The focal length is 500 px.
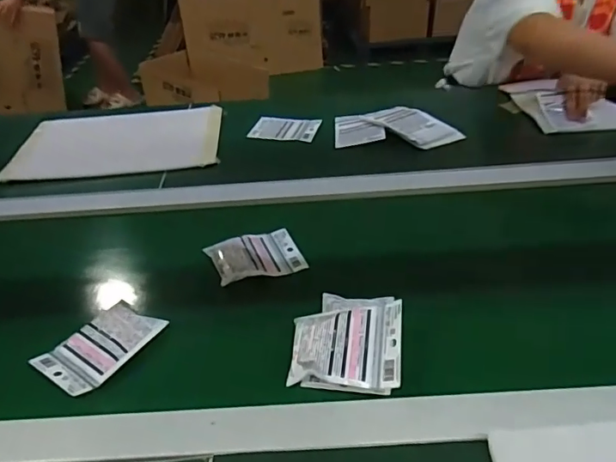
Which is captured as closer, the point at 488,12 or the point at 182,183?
the point at 182,183

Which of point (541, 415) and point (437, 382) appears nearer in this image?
point (541, 415)

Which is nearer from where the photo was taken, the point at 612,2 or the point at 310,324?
the point at 310,324

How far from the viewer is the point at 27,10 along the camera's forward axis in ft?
7.98

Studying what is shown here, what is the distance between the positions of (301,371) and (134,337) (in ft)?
0.68

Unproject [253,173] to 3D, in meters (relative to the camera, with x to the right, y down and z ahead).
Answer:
(-0.102, -0.106, 0.931)

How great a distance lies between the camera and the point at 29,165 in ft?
3.09

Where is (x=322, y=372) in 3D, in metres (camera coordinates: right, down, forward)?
(0.016, 0.152, 0.542)

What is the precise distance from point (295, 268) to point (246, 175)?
0.28m

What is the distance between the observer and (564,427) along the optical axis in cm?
48.8

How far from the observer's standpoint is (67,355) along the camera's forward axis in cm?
58.4

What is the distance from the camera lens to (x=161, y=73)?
2487 millimetres

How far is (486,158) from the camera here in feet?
4.29

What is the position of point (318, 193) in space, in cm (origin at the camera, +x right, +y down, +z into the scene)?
(1.8, -6.5, 87.9)

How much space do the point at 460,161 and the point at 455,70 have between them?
23.1cm

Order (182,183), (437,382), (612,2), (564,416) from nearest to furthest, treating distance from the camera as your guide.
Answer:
(564,416) < (437,382) < (182,183) < (612,2)

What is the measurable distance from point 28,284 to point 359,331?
57.7 cm

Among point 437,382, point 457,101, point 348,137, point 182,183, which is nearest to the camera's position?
point 437,382

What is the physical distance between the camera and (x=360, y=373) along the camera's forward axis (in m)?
0.54

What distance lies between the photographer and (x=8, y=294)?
2.655ft

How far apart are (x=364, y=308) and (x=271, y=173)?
41.9 centimetres

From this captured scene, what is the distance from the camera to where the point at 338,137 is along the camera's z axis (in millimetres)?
1009

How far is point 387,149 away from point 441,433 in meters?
0.56
